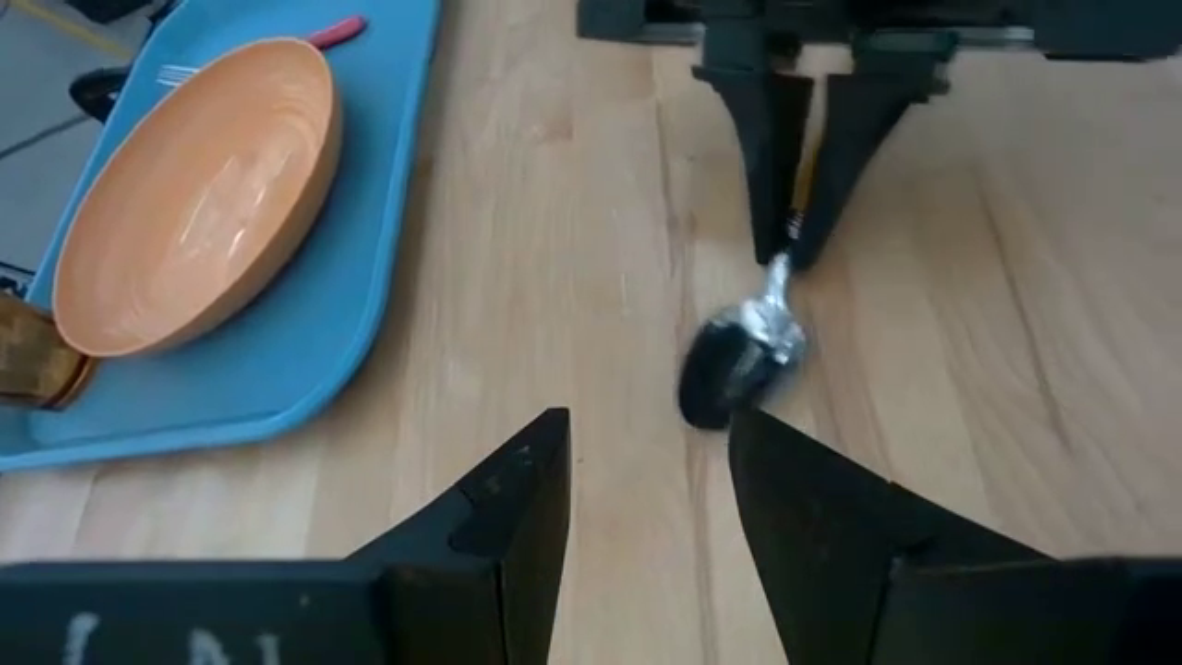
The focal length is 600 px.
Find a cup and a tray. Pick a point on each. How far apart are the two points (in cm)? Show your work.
Cup: pixel (47, 370), depth ~ 39.3 cm
Tray: pixel (215, 394), depth ~ 35.1 cm
Offset in the image plane ~ 14.0 cm
Depth offset = 39.3 - 35.1 = 4.2 cm
Total distance = sqrt(offset in the image plane**2 + depth offset**2) = sqrt(14.0**2 + 4.2**2) = 14.6 cm
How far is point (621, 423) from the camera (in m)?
0.242
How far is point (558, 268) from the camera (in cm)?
28.6
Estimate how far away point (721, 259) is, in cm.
25.3
